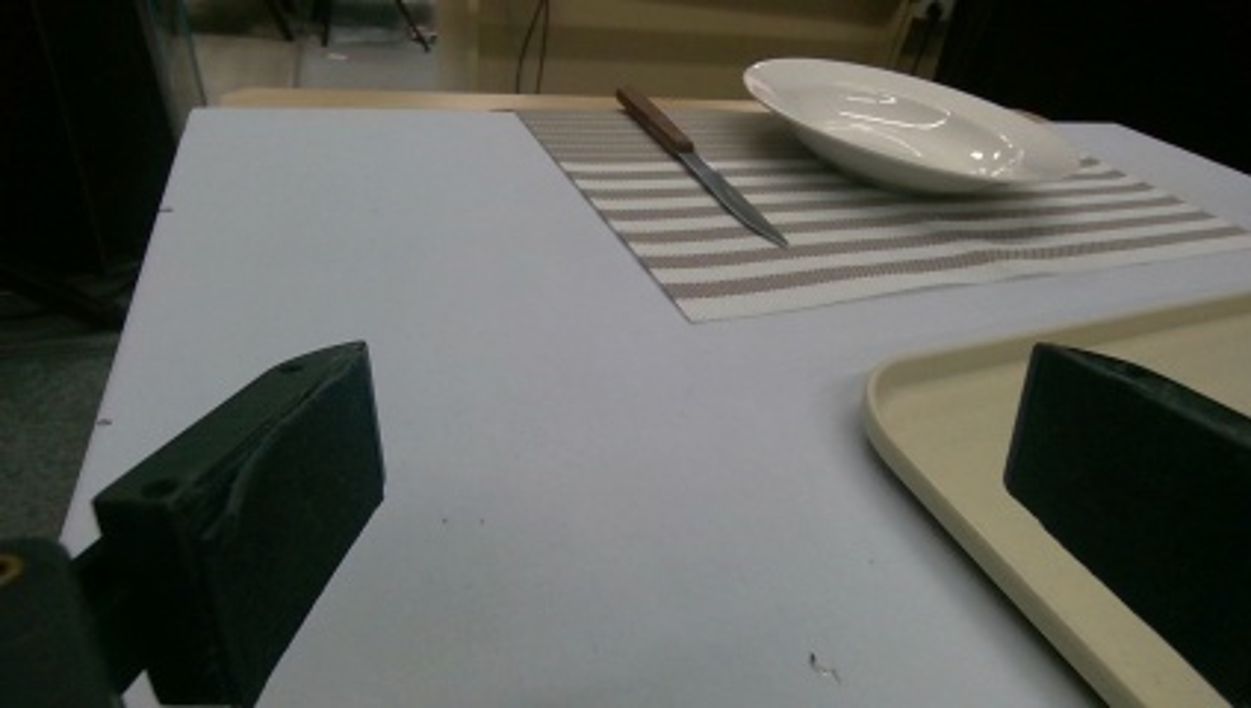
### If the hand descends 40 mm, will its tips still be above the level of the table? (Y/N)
Y

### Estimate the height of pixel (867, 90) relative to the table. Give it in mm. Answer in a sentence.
It's 27 mm up.

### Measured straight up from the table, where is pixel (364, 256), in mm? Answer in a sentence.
Its height is 0 mm.

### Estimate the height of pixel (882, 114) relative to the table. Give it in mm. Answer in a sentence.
It's 16 mm up.

